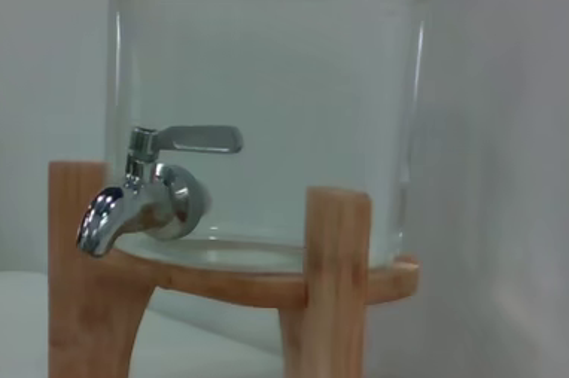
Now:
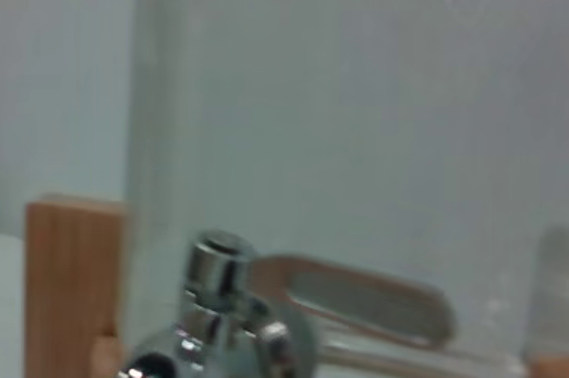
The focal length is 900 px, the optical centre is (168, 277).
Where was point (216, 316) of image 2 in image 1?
[145, 164]
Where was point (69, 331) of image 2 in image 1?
[73, 233]
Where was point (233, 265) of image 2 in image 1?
[150, 142]
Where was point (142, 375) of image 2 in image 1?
[104, 198]
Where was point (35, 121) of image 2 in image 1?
hidden
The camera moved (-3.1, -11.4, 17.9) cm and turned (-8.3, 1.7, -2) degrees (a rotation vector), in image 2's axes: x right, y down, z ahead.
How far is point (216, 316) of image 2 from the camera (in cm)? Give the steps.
Match in image 1: (145, 164)
Lens distortion: small
Corrected for the turn = (145, 164) rotated by (8.3, -1.7, 2) degrees = (124, 27)
Disparity in y = 27 - 316 = -289 px
Pixels from centre = 27 - 277 = -250 px
Depth = (focal length * move down - pixels from centre * move ahead) / disparity = (900 * (-11.4) - (-250) * 17.9) / (-289) = (-10260 - (-4475)) / (-289) = -5785 / (-289) = 20.0 cm
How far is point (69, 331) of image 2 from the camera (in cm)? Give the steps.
Match in image 1: (73, 233)
Lens distortion: small
Corrected for the turn = (73, 233) rotated by (8.3, -1.7, 2) degrees = (48, 96)
Disparity in y = 96 - 331 = -235 px
Pixels from centre = 96 - 277 = -181 px
Depth = (focal length * move down - pixels from centre * move ahead) / disparity = (900 * (-11.4) - (-181) * 17.9) / (-235) = (-10260 - (-3239.9)) / (-235) = -7020.1 / (-235) = 29.9 cm
